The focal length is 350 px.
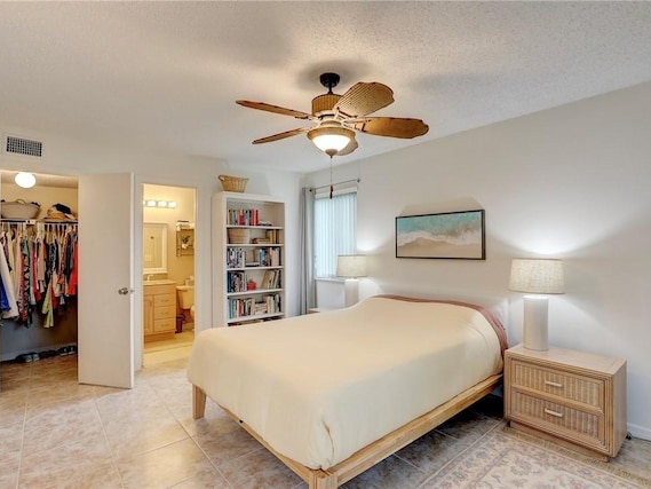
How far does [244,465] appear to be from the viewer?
7.16 feet

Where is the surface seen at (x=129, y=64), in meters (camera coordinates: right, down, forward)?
(-1.18, -1.08, 2.16)

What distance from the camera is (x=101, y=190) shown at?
3.58 metres

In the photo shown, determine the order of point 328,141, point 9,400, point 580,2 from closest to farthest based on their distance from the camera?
point 580,2 → point 328,141 → point 9,400

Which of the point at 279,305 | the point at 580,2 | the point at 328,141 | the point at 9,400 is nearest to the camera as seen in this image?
the point at 580,2

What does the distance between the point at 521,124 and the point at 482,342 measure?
186 centimetres

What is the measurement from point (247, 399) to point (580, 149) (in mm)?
2926

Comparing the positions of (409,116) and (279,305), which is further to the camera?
(279,305)

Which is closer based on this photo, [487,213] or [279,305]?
[487,213]

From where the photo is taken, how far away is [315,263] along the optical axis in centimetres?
510

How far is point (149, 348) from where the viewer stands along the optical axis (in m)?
4.81

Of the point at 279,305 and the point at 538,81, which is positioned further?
the point at 279,305

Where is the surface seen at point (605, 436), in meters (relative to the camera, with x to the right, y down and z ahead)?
(1.70, 1.17, 2.06)

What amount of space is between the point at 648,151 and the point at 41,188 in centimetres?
635

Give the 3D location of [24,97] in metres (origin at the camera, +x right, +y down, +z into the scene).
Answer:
(-2.19, -1.07, 2.65)

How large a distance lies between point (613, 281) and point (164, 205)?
18.7 ft

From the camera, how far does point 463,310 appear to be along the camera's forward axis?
9.31ft

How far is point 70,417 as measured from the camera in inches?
112

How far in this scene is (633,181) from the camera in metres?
2.35

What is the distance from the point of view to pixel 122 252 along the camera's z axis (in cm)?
352

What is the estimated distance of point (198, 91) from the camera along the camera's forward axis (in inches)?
98.9

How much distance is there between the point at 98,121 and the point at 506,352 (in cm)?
383

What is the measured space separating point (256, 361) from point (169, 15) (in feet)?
6.00
